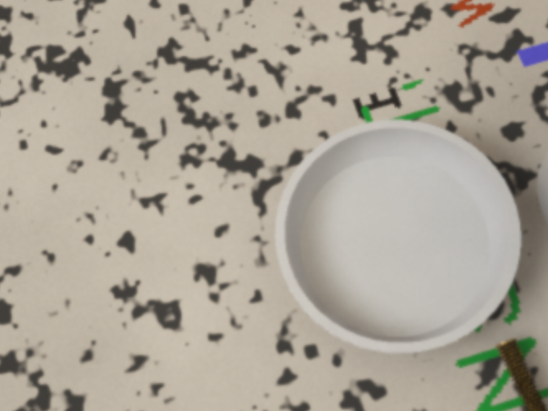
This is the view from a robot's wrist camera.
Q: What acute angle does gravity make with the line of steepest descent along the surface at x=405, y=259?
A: around 90 degrees
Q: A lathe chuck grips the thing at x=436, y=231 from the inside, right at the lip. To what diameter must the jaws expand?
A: around 47 millimeters
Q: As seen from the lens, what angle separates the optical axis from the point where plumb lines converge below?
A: around 21 degrees
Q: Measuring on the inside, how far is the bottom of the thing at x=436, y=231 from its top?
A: around 9 millimeters
